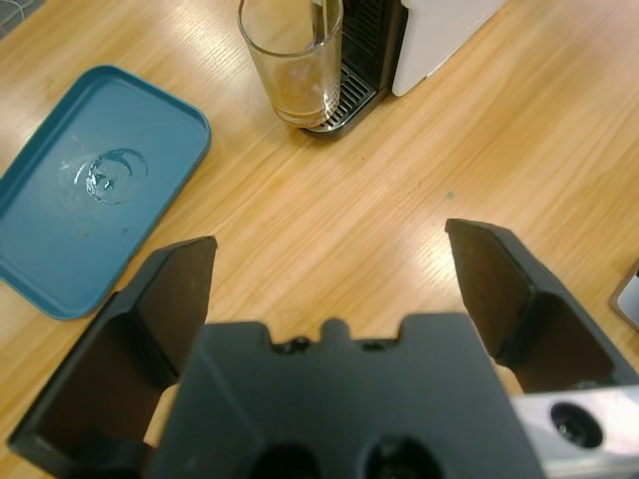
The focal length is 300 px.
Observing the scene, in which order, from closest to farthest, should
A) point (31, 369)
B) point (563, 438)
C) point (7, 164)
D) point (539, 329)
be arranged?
1. point (563, 438)
2. point (539, 329)
3. point (31, 369)
4. point (7, 164)

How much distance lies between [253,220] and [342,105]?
0.454 ft

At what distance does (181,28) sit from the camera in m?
0.328

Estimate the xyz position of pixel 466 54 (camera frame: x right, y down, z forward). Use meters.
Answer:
(0.150, -0.218, 0.314)

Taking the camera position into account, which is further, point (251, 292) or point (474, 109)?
point (474, 109)

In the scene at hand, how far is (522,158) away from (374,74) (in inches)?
6.54

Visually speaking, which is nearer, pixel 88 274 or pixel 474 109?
pixel 88 274

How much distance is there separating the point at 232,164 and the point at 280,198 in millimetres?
61

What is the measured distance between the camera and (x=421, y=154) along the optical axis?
0.295 m

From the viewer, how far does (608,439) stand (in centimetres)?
4.2

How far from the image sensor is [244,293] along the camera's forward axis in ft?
0.905

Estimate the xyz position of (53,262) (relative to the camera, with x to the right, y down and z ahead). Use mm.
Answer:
(-264, 4, 283)

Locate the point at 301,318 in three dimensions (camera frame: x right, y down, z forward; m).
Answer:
(-0.023, 0.055, 0.271)

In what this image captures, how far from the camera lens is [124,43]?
32.7 centimetres

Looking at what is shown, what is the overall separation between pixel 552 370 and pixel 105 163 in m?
0.382

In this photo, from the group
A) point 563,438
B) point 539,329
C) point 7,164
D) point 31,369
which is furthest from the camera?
point 7,164

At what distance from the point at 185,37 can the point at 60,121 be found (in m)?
0.161

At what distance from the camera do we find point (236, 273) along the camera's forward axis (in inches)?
11.00

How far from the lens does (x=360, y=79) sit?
282 millimetres

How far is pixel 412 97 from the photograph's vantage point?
307mm

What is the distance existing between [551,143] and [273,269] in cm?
30.3

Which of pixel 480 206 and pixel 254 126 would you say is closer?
pixel 480 206

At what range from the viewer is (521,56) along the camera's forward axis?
1.023 ft
